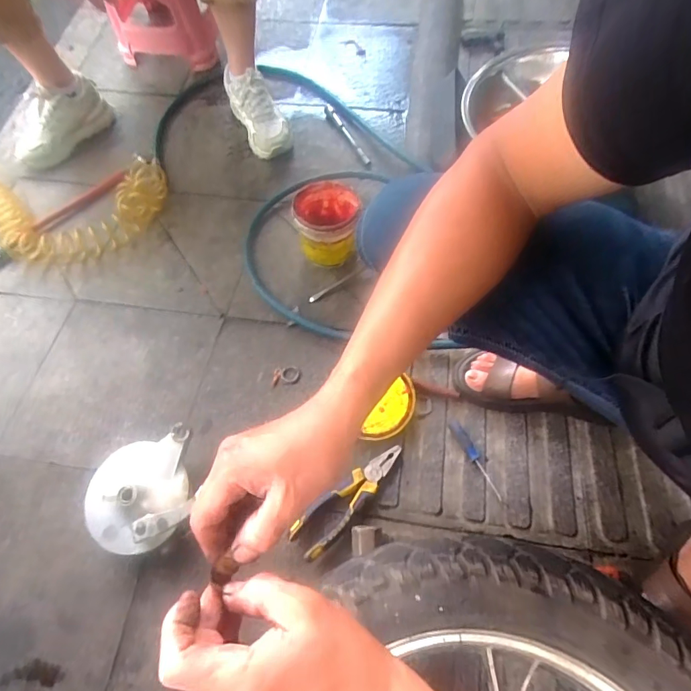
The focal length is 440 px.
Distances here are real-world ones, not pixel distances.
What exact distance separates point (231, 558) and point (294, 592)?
55 mm

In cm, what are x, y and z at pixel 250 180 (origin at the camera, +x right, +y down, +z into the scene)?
(-20.7, -36.0, 96.6)

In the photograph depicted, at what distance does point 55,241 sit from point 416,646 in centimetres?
93.3

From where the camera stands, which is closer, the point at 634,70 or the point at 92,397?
the point at 634,70

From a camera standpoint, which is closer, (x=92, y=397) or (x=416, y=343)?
(x=416, y=343)

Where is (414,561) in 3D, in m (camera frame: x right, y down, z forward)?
(0.072, 0.226, 0.461)

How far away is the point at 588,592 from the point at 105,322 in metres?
0.840

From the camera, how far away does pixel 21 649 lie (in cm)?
59.5

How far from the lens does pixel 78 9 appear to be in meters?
1.161

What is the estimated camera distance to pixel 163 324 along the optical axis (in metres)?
0.806

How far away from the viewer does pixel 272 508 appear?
291mm

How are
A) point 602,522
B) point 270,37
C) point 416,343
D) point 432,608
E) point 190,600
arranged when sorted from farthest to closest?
point 270,37, point 602,522, point 432,608, point 416,343, point 190,600

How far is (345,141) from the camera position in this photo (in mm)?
1004

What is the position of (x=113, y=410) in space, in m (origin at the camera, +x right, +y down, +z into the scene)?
(-0.382, 0.107, 0.729)

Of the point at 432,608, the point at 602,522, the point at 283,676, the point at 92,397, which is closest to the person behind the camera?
the point at 283,676

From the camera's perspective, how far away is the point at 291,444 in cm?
30.1

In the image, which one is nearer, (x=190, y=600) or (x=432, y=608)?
(x=190, y=600)

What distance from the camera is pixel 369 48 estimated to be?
1125mm

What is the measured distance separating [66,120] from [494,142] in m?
1.050

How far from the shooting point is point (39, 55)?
2.974ft

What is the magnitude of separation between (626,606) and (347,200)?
71.2cm

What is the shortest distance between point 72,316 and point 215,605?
0.744 m

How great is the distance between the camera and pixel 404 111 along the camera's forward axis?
3.409 ft
